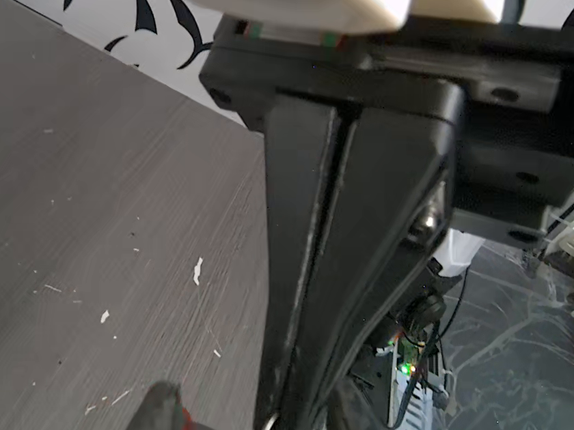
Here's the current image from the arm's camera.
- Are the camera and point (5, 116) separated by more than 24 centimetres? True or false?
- True
